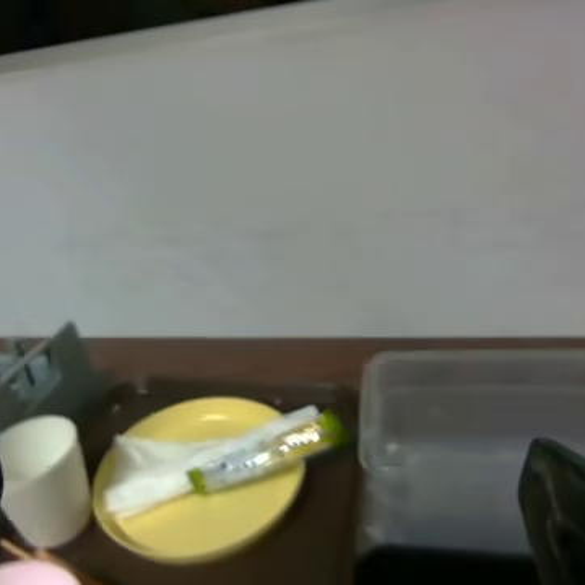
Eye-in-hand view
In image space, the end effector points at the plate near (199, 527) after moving down.
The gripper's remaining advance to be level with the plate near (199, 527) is 232 millimeters.
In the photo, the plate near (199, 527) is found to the left of the gripper.
